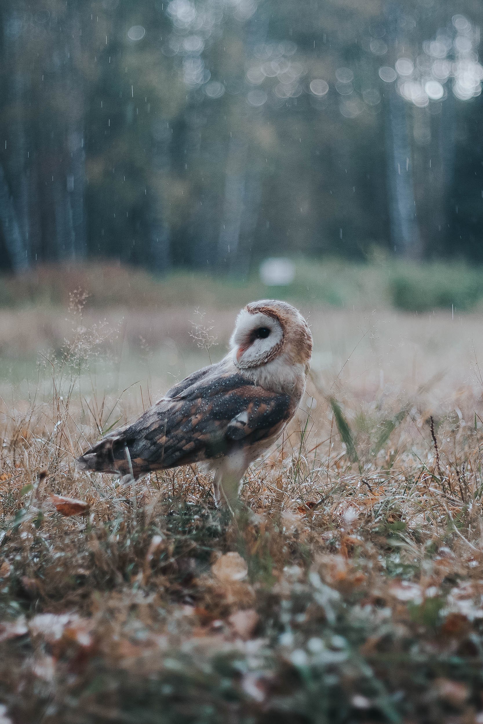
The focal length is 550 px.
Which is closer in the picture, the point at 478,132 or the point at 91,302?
the point at 91,302

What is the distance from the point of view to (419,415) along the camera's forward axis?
4301mm

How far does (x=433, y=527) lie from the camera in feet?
8.55

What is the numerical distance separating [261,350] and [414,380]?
9.57ft

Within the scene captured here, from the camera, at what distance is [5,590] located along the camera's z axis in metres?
2.13

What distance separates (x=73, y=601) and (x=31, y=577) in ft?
0.73

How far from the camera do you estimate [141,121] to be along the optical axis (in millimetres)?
14977

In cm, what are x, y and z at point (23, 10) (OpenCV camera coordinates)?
(-517, -835, 1294)

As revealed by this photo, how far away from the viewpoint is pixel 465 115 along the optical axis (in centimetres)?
2033

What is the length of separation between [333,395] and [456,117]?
21.1 meters

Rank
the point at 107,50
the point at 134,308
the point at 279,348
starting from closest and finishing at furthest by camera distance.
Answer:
the point at 279,348 < the point at 134,308 < the point at 107,50

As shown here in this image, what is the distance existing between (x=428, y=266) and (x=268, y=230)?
28.4 ft

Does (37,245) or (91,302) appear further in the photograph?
(37,245)

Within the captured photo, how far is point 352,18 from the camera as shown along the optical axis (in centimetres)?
1741

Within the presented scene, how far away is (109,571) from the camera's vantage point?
2.18m

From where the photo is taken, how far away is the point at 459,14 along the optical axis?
56.6 feet

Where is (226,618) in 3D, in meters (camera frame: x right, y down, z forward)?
(-0.06, 0.92, 1.96)

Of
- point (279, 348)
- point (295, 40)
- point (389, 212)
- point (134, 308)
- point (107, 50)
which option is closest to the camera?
point (279, 348)

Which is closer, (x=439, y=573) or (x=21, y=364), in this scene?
(x=439, y=573)

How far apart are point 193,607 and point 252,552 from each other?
297 millimetres

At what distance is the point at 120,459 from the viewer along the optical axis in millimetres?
2660

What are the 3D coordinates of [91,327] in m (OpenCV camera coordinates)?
(-2.18, -0.49, 7.90)

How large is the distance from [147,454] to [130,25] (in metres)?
15.2
